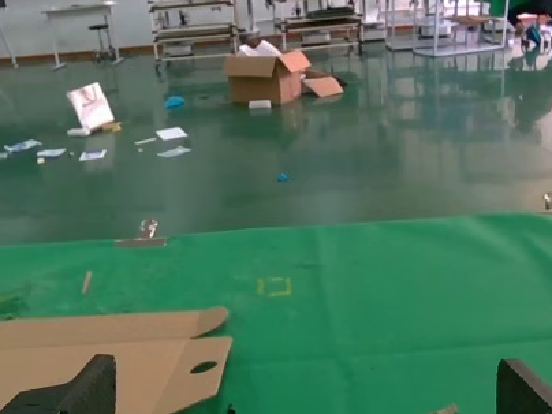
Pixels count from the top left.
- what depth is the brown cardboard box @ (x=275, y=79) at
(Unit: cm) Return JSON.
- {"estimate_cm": 415.9}
